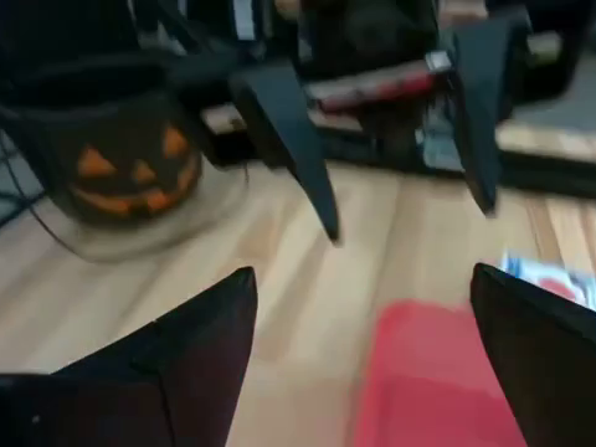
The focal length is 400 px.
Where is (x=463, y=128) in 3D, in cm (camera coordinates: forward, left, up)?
(14.9, -6.3, 3.6)

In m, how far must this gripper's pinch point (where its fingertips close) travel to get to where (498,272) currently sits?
0.033

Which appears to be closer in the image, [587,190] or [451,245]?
[451,245]

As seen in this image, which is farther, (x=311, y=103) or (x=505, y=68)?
(x=311, y=103)

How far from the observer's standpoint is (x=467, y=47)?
147 mm

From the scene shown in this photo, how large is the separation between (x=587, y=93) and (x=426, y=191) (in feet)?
10.112

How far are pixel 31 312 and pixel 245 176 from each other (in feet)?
0.803

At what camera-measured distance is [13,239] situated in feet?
1.361

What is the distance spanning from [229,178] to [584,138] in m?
0.484

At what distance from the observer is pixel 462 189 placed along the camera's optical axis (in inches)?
17.81

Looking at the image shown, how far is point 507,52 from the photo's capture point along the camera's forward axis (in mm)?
148

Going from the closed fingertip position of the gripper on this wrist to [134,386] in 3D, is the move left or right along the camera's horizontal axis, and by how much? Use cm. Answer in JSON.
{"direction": "left", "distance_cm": 4.2}

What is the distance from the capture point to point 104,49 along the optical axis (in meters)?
0.469

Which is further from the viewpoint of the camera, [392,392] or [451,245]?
[451,245]

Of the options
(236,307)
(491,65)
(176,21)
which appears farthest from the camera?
(176,21)

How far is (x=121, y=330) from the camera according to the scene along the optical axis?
0.323 meters

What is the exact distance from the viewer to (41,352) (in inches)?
12.29

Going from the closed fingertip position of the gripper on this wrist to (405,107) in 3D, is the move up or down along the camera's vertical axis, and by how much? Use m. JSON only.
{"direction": "up", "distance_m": 0.073}

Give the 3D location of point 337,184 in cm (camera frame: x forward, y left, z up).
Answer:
(47.0, -4.7, 4.6)

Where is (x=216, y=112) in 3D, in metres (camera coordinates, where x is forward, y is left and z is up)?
(0.192, 0.037, 0.052)

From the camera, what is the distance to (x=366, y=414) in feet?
0.851

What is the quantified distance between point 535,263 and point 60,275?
419 mm

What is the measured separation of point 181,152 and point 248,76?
0.238 metres

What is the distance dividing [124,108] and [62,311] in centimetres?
16.9

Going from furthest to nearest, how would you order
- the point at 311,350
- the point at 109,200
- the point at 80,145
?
the point at 109,200 > the point at 80,145 > the point at 311,350

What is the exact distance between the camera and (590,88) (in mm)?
2744

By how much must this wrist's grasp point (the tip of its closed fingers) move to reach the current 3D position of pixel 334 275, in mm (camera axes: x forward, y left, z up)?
(251, -13, -28)
